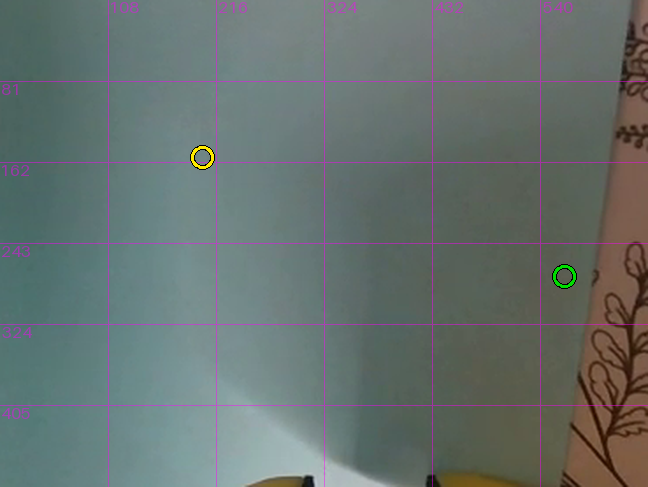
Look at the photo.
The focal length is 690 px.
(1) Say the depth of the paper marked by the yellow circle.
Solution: about 9.9 cm
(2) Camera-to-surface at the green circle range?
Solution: about 7.3 cm
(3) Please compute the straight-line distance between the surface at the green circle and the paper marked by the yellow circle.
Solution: about 5.3 cm
